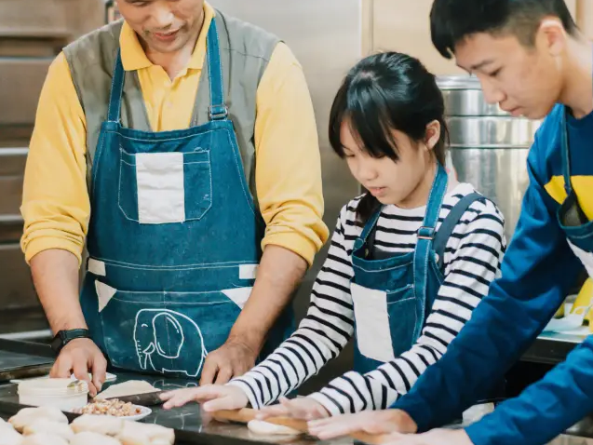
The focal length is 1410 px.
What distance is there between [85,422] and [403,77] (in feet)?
2.73

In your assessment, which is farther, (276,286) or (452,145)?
(452,145)

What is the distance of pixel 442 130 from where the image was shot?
2372mm

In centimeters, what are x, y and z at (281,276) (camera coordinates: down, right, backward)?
(10, -3, -256)

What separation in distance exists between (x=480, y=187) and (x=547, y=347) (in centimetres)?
67

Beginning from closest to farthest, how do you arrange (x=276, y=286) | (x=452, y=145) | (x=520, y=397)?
(x=520, y=397), (x=276, y=286), (x=452, y=145)

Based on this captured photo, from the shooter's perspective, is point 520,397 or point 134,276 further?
point 134,276

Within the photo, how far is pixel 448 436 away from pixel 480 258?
1.99ft

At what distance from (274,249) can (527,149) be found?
39.2 inches

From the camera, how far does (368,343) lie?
2.42 m

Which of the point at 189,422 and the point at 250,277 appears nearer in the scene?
the point at 189,422

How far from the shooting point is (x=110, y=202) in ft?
8.88

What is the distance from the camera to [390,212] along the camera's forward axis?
2396 millimetres

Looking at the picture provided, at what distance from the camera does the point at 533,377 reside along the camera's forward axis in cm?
283

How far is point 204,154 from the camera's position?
2.65 meters

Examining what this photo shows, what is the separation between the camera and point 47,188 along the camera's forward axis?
8.78 ft

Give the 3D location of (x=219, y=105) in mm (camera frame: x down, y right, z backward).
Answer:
(-219, -145, -2649)

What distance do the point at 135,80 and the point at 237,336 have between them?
0.56m

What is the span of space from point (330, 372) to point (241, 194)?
116 cm

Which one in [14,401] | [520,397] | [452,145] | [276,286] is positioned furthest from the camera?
[452,145]

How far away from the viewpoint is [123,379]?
2408 millimetres

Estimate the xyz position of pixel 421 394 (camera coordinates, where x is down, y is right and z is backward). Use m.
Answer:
(0.23, 0.17, -1.93)

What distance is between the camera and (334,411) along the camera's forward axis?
2.09 meters
